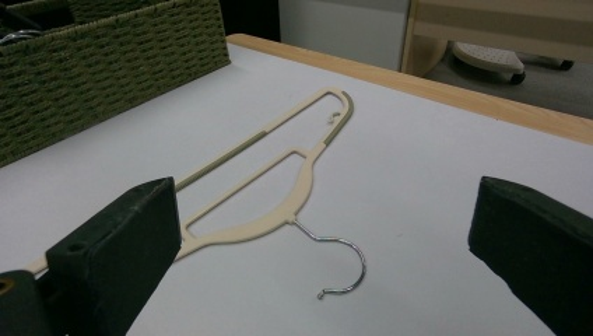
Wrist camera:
estimated depth of the spot at (555, 94) ... 1.479 m
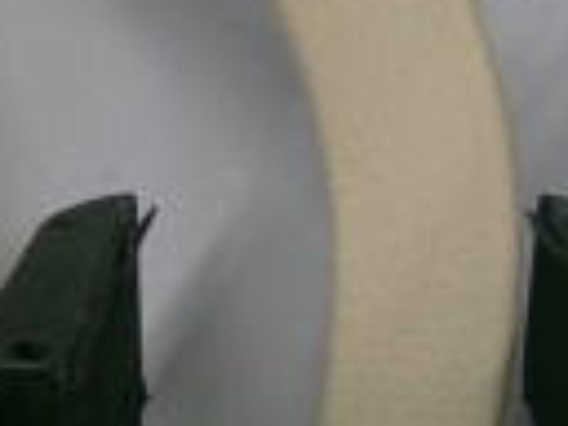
estimated depth of the spot at (361, 86) ... 0.097 m
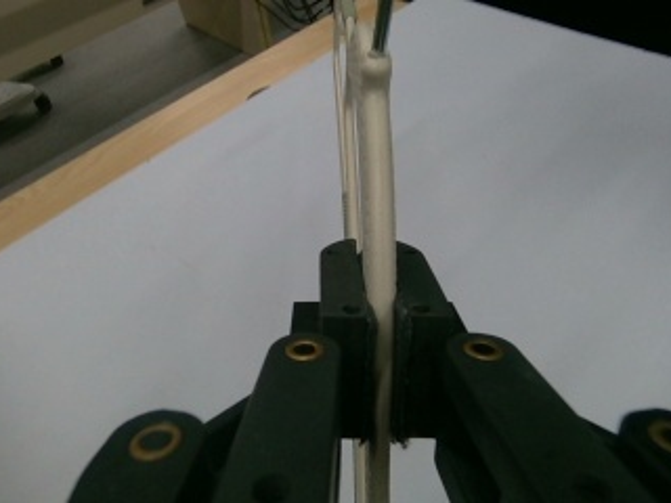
estimated depth of the spot at (569, 296) ... 0.276 m
